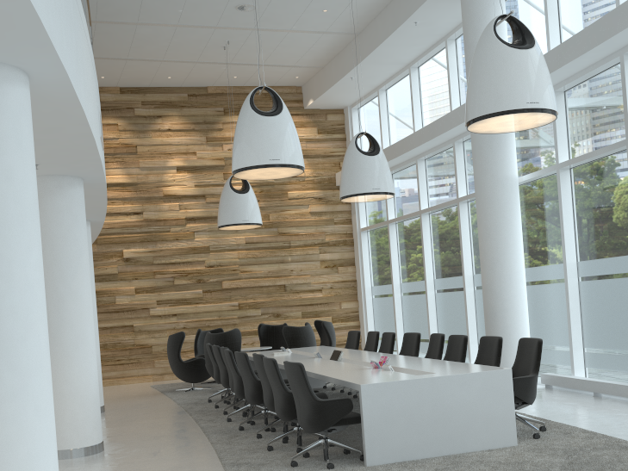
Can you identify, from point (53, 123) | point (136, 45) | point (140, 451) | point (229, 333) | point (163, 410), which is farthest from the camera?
point (136, 45)

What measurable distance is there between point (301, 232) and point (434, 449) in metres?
11.8

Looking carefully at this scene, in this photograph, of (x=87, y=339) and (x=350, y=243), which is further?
(x=350, y=243)

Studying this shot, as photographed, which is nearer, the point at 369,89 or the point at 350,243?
the point at 369,89

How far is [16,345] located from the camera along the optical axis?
15.2 ft

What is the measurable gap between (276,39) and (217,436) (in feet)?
29.6

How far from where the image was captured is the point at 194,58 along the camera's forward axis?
16.2 metres

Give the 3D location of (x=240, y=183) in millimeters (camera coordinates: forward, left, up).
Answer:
(18083, 1709, 1193)

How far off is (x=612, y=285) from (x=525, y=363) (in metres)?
2.97

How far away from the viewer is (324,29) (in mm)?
15021

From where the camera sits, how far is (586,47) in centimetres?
949

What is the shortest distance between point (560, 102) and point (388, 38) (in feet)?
13.7

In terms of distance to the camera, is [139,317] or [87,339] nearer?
[87,339]

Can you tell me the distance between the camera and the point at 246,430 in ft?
29.9

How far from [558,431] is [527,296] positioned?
4.75 metres

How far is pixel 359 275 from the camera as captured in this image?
18300mm

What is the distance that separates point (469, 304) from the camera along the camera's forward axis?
1371 centimetres

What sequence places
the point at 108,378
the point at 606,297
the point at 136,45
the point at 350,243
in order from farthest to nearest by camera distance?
the point at 350,243
the point at 108,378
the point at 136,45
the point at 606,297

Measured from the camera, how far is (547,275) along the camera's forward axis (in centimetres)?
1148

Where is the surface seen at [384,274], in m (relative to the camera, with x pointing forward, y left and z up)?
(17.53, -1.62, -0.89)

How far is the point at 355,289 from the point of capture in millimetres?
18457

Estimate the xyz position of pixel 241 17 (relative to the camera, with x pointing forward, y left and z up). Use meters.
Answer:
(14.12, 1.29, 3.88)

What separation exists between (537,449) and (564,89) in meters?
5.90
